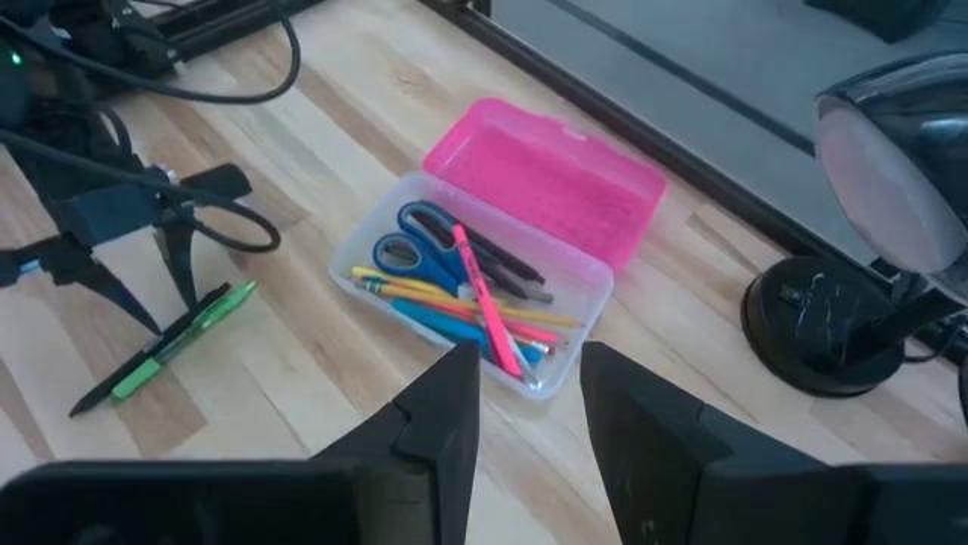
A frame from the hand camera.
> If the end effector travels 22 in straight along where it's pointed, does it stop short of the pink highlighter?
No
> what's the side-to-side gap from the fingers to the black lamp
Right by 10.9 in
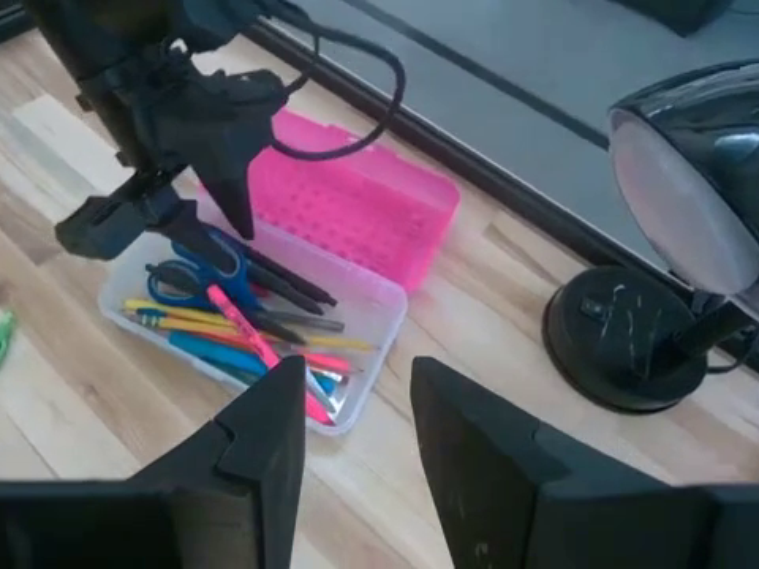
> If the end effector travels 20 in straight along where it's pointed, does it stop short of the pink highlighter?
No
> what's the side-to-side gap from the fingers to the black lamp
Right by 5.9 in
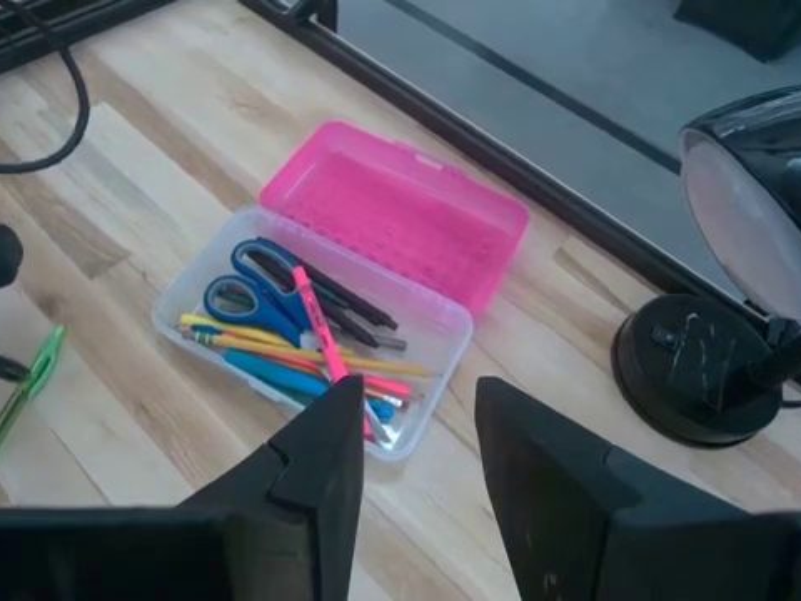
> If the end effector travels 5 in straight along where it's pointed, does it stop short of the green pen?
Yes
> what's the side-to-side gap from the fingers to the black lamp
Right by 6.2 in
